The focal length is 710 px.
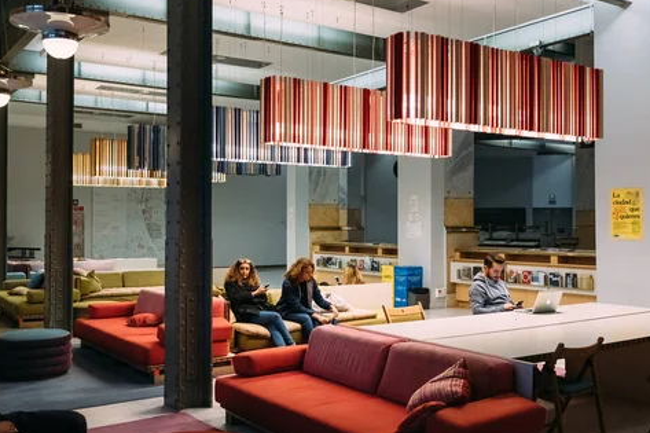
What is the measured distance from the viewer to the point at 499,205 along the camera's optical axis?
25.7m

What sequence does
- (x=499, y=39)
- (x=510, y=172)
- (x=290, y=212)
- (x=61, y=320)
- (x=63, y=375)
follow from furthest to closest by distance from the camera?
(x=510, y=172) → (x=290, y=212) → (x=499, y=39) → (x=61, y=320) → (x=63, y=375)

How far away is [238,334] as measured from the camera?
8313 mm

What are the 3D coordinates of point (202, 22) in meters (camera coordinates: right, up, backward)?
(-1.15, 1.82, -6.65)

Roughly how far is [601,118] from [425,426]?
175 inches

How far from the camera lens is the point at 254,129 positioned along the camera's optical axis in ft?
34.0

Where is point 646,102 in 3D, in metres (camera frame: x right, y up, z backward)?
(4.47, 1.58, -9.73)

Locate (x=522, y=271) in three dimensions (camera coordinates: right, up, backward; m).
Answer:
(3.52, -0.98, -12.59)

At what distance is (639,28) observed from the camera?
9.83 meters

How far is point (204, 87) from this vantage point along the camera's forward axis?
6.62 meters

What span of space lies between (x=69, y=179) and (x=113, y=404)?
4.47 m

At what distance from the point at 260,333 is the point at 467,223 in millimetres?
7564

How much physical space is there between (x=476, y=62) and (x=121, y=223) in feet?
59.9

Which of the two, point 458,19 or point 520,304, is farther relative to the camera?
point 458,19

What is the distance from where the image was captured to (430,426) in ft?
13.4

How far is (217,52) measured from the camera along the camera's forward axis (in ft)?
46.3

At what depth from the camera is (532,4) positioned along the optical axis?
10857mm

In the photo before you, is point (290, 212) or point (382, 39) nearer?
point (382, 39)

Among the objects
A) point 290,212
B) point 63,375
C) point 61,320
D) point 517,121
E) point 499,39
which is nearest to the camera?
point 517,121

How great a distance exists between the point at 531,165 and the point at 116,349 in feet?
65.1

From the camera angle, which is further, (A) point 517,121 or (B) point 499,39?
(B) point 499,39

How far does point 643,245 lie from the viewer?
977 centimetres

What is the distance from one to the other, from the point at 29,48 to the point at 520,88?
439 inches
